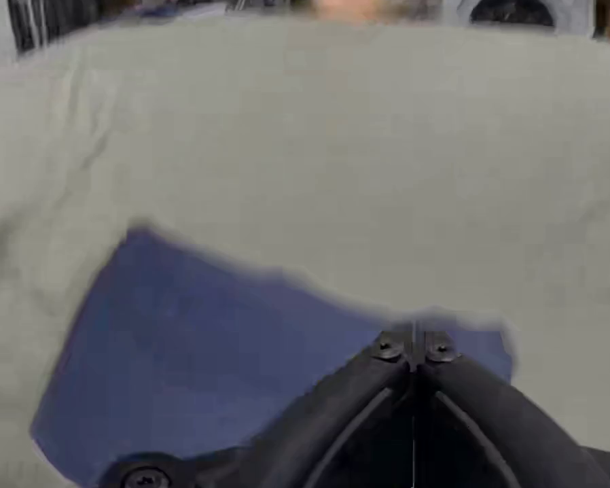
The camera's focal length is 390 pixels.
Going by depth from the camera, is the spot at (132, 385) the nearer one relative to the spot at (255, 141)? -> yep
What depth does the camera see the spot at (308, 147) at? -> 38.5 cm or so.
How far does the spot at (532, 424) sit from the spot at (132, 385)? -> They're about 22.1 cm apart.
Please report the distance between the lens and the spot at (532, 424). -> It's roughly 6.9 cm from the lens.
What distance separates the spot at (253, 137) from the camera? -> Approximately 41.0 cm.
How far is the spot at (80, 39) from me, looking through this camera? -> Depth: 92.7 cm.
Find the distance between the spot at (242, 25) and the camera. -> 87.0 cm or so.
How distant is the spot at (308, 147) from the spot at (80, 39)? -> That's roughly 98.5 cm.
